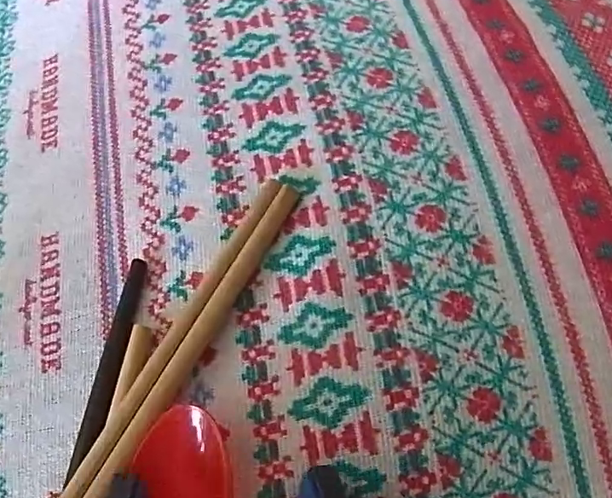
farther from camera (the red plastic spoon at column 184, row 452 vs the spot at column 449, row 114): spot at column 449, row 114
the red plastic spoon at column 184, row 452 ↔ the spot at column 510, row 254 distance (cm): 8.3
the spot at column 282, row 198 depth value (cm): 15.3
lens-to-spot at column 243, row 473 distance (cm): 12.9
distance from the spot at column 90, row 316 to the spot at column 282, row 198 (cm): 5.7
